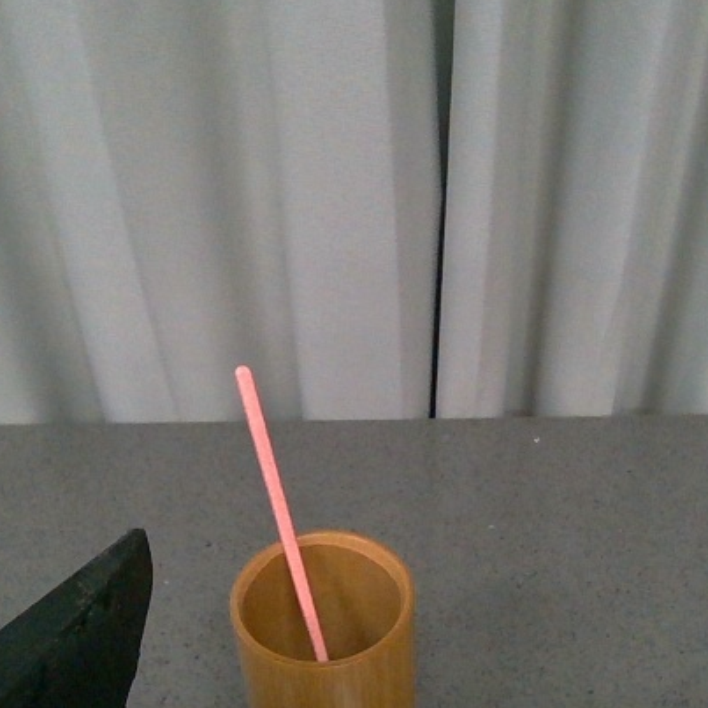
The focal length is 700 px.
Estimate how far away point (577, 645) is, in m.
0.432
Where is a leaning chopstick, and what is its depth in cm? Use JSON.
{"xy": [278, 506], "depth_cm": 32.5}
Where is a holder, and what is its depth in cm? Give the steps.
Location: (325, 687)
Endpoints: (243, 668), (413, 668)
Size in pixels = 413 - 243 = 170 px
Real size ≈ 7.3 cm
Depth = focal length · real size / size in pixels = 700 · 7.3 / 170 = 30.1 cm
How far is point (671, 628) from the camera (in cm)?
44.1
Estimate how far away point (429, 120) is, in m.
0.546
